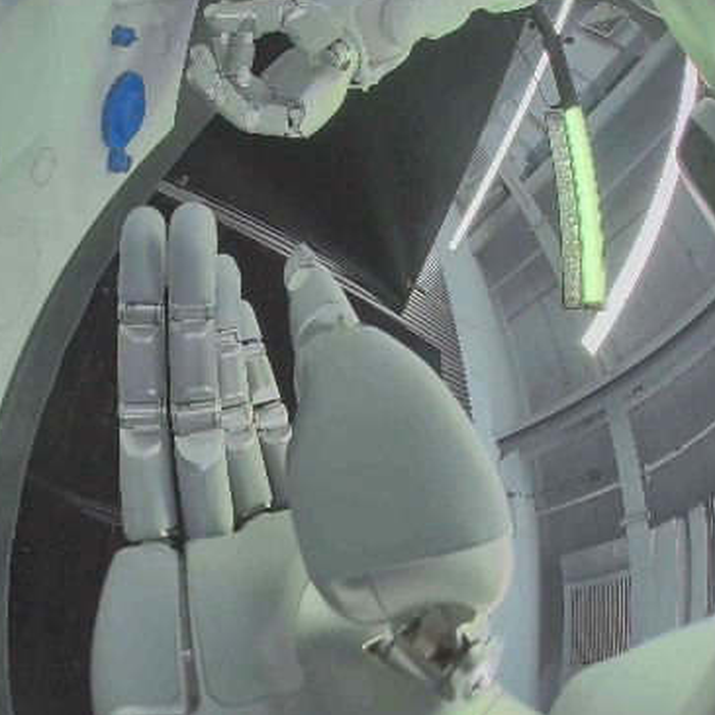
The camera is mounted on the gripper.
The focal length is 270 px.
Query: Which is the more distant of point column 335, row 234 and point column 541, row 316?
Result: Point column 541, row 316.
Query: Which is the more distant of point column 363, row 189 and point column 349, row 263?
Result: Point column 349, row 263.
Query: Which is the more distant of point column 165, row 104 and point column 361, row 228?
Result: Point column 361, row 228.
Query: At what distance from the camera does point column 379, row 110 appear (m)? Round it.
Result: 0.81 m.
